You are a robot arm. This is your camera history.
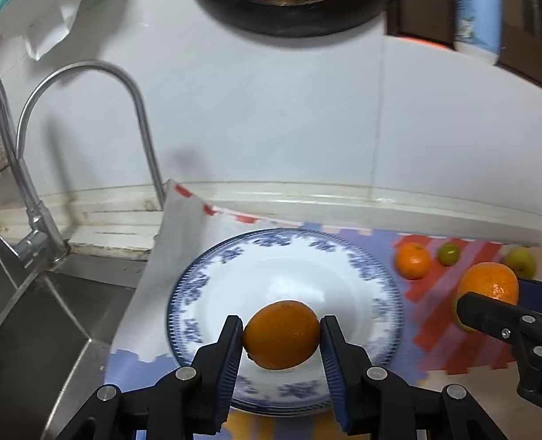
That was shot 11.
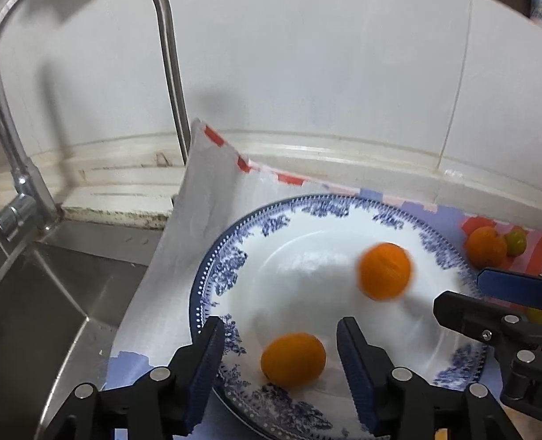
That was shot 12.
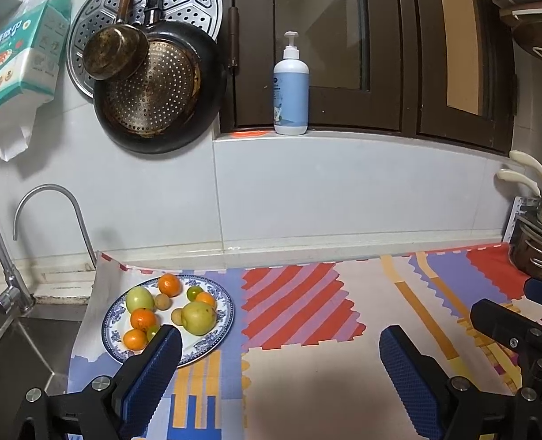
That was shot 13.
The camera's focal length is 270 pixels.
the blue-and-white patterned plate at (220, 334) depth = 34.8 centimeters
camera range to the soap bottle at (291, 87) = 41.2 centimeters
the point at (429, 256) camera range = 52.1 centimeters
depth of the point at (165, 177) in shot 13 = 44.8 centimeters
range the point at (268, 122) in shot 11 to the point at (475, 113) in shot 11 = 25.1 centimeters
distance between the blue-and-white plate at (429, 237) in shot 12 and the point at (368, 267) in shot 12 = 9.2 centimeters
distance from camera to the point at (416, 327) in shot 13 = 35.1 centimeters
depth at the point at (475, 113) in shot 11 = 23.4 centimeters
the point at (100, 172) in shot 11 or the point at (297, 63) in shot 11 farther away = the point at (100, 172) in shot 11
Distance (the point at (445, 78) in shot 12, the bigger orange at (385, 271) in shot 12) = 19.0 centimeters
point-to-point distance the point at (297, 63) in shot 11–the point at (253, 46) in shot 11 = 5.1 centimeters
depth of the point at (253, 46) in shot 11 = 25.2 centimeters
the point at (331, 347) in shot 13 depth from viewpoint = 33.3 centimeters
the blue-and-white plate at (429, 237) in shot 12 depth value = 21.5 centimeters
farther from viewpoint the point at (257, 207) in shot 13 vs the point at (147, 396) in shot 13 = the point at (257, 207) in shot 13
